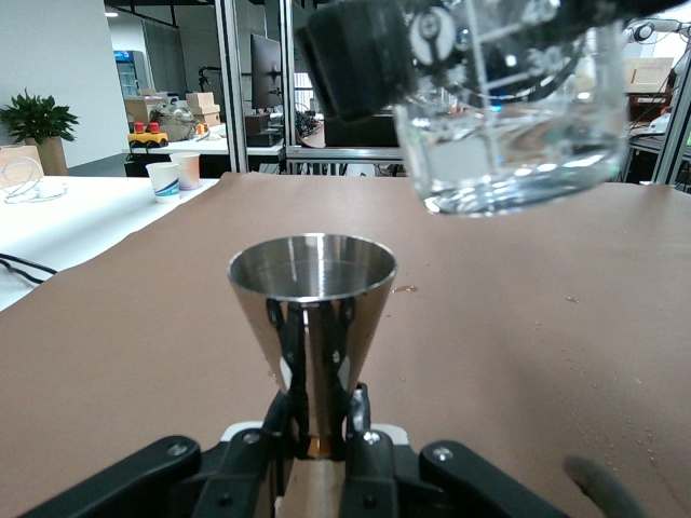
> Identify the one closer to the camera: pixel (x=520, y=317) or the conical metal jigger near (x=312, y=283).
the conical metal jigger near (x=312, y=283)
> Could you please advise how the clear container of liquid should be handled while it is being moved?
Grip it firmly and tilt it slowly so the liquid doesn't spill.
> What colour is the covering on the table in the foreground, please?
Brown.
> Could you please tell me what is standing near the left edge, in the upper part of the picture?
A green potted plant.
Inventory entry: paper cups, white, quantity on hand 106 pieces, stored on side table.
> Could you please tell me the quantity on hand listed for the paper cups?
106 pieces
> i need the depth for pixel (x=370, y=16)
(in inches)
approx. 5.7 inches
